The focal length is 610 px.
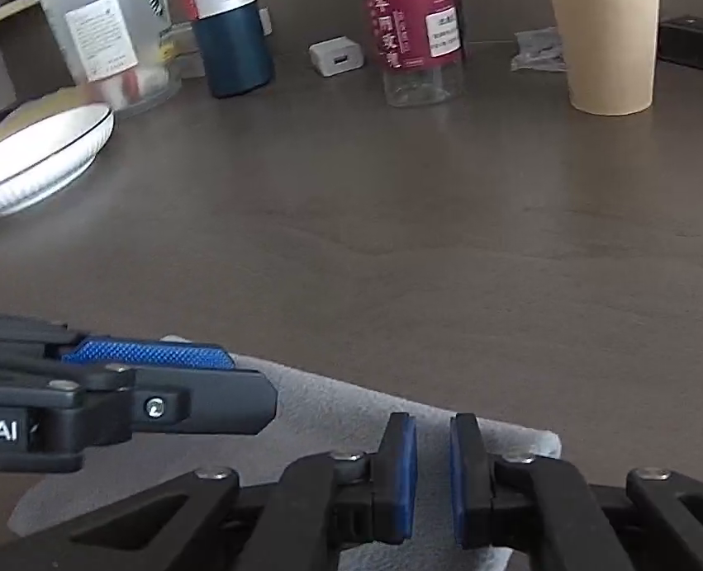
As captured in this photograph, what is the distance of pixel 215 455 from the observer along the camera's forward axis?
194mm

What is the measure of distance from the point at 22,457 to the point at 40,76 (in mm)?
1033

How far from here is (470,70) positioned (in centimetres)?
46.9

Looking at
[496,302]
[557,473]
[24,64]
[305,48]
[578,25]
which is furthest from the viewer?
[24,64]

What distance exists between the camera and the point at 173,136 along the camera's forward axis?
19.98 inches

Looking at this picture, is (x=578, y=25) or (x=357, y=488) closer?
(x=357, y=488)

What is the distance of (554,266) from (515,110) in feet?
0.589

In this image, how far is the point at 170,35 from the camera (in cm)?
61.6

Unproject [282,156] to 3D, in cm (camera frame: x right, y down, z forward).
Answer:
(-4.7, -8.5, 40.1)

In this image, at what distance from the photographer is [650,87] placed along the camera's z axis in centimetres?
33.6

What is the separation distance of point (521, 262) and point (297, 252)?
10.7cm

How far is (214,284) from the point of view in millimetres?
287

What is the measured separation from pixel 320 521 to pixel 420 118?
35.8 cm

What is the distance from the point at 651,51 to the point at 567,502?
33.3 centimetres

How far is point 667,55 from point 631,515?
0.440 meters

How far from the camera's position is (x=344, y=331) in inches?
9.24

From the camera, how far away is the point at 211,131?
490 mm

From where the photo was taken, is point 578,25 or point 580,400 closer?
point 580,400

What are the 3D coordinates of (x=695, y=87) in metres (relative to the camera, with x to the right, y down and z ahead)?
(0.230, -0.137, 0.354)

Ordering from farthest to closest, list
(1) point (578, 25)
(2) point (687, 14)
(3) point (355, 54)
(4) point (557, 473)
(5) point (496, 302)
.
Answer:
(3) point (355, 54), (2) point (687, 14), (1) point (578, 25), (5) point (496, 302), (4) point (557, 473)

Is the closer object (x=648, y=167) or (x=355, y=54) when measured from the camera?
(x=648, y=167)

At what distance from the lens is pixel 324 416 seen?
177mm

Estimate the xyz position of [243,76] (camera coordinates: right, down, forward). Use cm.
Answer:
(-10.6, -19.6, 55.2)
